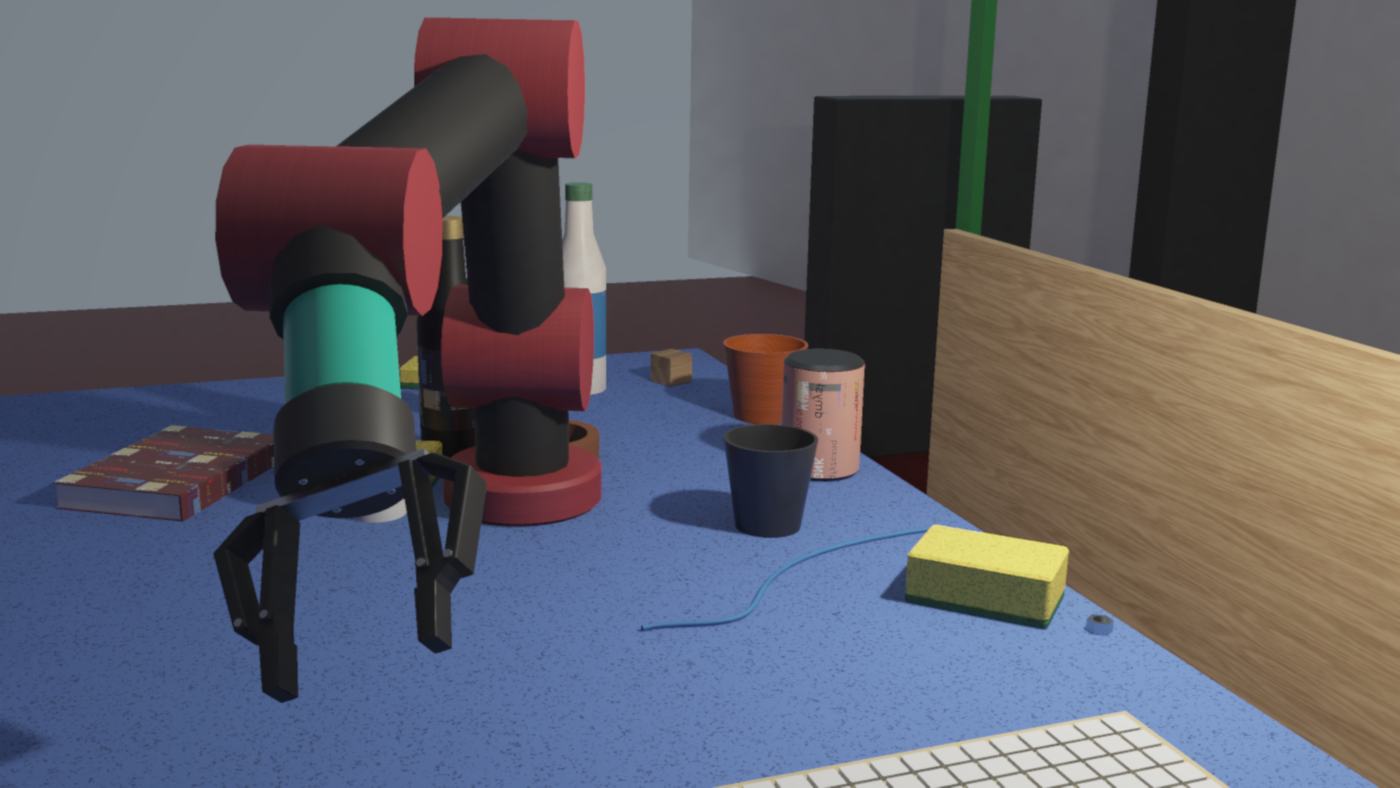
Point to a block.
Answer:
(671, 367)

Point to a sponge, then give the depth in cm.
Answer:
[987,576], 97.6 cm

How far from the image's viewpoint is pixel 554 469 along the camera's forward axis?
117.0 centimetres

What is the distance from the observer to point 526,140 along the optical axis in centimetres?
102.6

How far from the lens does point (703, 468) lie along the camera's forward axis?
1299mm

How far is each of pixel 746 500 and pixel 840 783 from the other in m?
0.405

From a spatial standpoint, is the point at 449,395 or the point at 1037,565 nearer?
the point at 1037,565

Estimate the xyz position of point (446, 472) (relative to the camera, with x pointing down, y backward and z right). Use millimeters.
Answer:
(42, -739, -136)

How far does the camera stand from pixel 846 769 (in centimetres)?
75.1

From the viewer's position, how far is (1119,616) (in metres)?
1.565

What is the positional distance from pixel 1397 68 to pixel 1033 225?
1.353 meters

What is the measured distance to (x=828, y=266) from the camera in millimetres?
3496

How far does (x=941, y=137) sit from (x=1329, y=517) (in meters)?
2.367

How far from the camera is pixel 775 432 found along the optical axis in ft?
3.837

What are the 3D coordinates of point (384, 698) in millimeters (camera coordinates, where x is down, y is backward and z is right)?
(189, -854, -195)

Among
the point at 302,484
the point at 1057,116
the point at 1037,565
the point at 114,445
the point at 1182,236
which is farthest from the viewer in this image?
the point at 1057,116

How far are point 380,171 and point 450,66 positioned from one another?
19.3 cm

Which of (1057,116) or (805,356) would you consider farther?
(1057,116)

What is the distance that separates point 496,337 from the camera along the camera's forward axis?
1.118 meters
